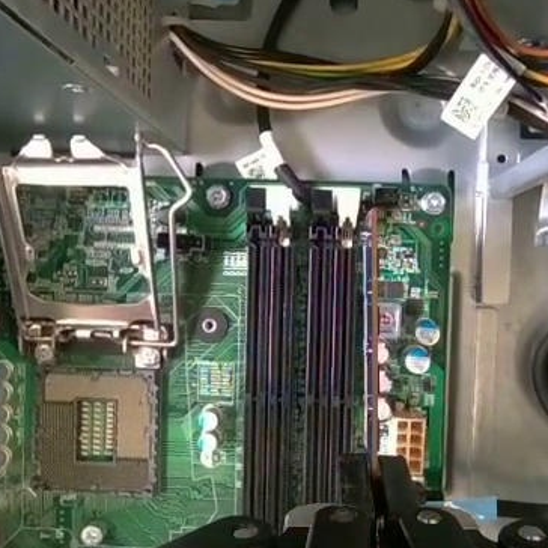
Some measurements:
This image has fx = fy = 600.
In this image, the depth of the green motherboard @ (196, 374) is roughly 20 centimeters.
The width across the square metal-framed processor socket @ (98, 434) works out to 4 centimeters.
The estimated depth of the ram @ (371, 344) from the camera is 20 centimeters.
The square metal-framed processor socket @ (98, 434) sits 20 centimeters from the camera.
